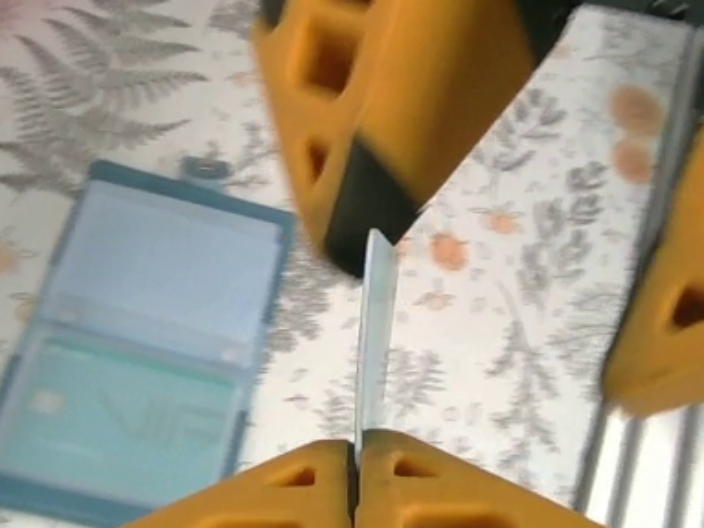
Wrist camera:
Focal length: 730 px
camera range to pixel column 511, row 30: 126 millimeters.
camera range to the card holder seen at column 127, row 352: 318 millimeters.
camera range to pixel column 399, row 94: 103 millimeters.
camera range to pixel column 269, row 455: 326 millimeters.
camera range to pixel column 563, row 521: 70 millimeters.
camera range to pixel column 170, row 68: 385 millimeters.
